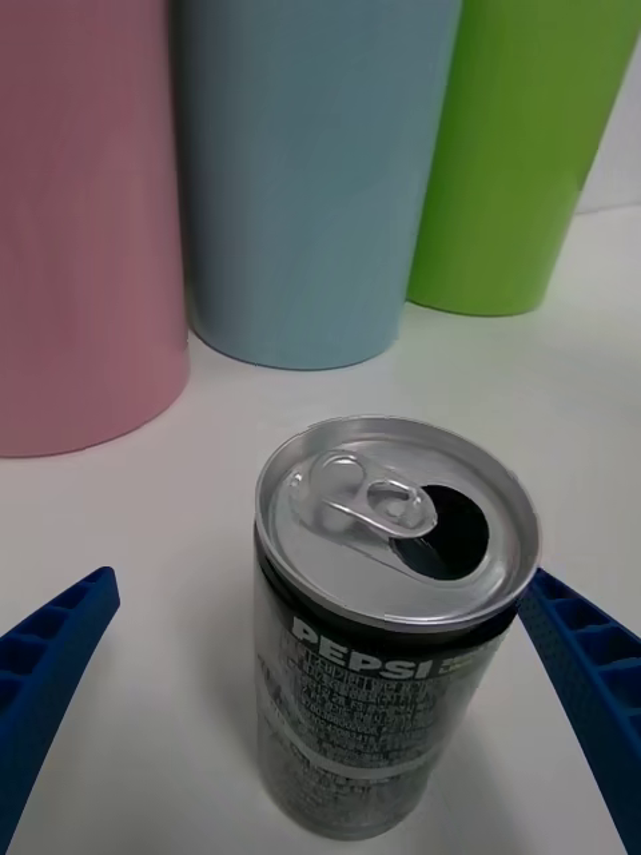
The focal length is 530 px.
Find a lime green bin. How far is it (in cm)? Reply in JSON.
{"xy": [526, 108], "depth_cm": 31.9}
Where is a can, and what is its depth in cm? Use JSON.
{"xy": [381, 585], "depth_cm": 8.6}
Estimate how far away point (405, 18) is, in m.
0.227
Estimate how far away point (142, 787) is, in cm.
14.6
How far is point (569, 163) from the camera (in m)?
0.349
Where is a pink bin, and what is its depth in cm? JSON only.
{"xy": [92, 315], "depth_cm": 22.6}
